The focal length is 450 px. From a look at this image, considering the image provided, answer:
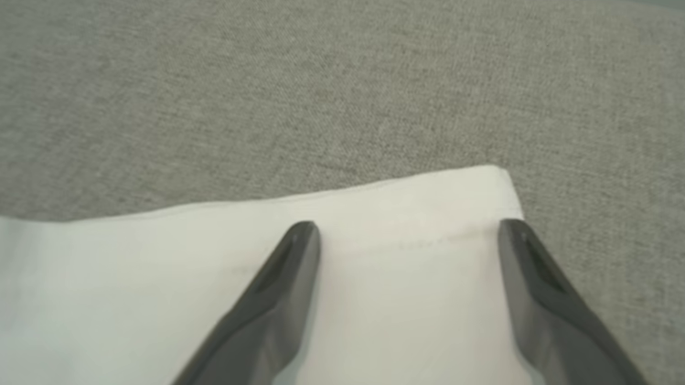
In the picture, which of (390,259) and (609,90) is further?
(609,90)

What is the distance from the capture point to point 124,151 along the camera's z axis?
125 mm

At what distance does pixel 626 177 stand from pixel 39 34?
0.184 meters

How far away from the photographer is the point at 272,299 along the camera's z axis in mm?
83

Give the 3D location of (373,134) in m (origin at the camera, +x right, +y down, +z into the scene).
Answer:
(0.009, -0.015, 0.121)

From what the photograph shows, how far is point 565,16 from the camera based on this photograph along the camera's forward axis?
5.59 inches

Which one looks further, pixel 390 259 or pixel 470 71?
pixel 470 71

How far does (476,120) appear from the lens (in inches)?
4.73

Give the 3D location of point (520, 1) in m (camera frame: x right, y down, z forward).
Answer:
(0.061, -0.065, 0.148)

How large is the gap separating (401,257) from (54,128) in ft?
0.338

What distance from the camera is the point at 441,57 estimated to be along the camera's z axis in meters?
0.135

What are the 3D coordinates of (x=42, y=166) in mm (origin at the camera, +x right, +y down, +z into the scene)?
(-78, -7, 125)

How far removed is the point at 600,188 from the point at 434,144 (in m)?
0.043

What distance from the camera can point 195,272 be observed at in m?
0.104

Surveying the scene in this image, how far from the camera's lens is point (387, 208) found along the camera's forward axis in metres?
0.108

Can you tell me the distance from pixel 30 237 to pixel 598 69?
15.7 cm

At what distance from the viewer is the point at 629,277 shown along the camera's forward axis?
9.3 cm

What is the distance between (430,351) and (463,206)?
3.5 cm

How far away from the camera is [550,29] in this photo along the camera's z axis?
13.9 cm

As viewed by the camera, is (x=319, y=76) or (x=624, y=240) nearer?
(x=624, y=240)

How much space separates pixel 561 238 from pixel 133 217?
0.101 m

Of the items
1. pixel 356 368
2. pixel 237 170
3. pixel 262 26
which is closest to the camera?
pixel 356 368

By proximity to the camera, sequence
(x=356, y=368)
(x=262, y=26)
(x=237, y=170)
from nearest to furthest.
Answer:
(x=356, y=368) → (x=237, y=170) → (x=262, y=26)
